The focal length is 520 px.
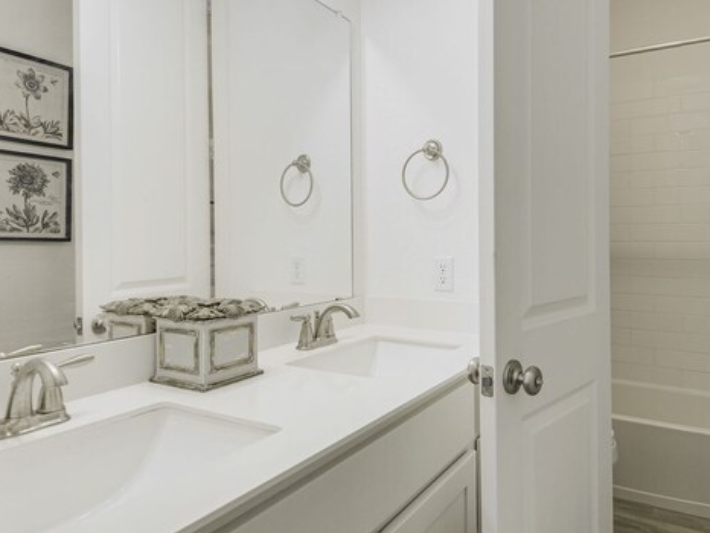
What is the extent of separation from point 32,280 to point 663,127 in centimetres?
298

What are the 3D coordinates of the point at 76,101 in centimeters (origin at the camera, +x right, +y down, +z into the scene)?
(-58, -35, 115)

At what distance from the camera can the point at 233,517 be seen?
717mm

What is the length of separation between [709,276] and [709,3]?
4.80 ft

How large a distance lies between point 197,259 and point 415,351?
725mm

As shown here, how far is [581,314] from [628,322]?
1.99 metres

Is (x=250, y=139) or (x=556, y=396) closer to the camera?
(x=556, y=396)

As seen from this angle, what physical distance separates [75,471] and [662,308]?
2.87 meters

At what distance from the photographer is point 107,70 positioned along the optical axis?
1.22 metres

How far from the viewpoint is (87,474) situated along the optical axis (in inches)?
37.6

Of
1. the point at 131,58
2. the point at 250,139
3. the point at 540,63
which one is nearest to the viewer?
the point at 540,63

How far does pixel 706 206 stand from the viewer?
8.59ft

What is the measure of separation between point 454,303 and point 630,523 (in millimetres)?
1278

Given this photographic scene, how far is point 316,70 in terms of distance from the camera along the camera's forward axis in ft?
6.15

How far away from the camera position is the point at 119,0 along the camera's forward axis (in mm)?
1243

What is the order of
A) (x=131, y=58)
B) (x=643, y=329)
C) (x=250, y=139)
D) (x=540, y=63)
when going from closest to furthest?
(x=540, y=63)
(x=131, y=58)
(x=250, y=139)
(x=643, y=329)

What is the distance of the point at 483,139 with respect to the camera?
0.91 m

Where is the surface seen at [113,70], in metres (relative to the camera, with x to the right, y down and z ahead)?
(-0.54, -0.45, 1.23)

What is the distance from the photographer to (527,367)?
1.00 meters

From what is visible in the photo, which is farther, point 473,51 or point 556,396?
point 473,51

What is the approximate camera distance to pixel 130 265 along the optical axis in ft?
4.20

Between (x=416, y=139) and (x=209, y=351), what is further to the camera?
(x=416, y=139)

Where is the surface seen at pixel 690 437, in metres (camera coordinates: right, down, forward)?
(1.46, 0.74, 2.12)
